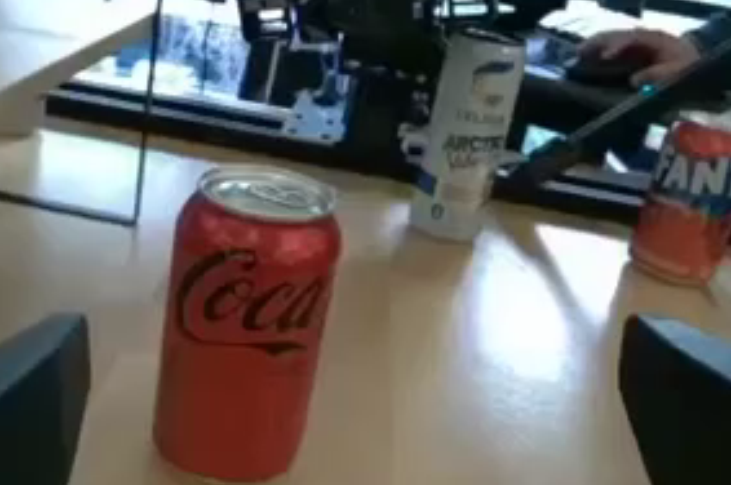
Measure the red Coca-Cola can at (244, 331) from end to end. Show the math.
Physical size: about 12.9 cm
Edges: (223, 482), (268, 168)
Size in the image = sqrt((268 - 223)^2 + (482 - 168)^2) = 317 px
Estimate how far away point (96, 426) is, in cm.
37.0
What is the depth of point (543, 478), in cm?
38.4
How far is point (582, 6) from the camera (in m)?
1.373
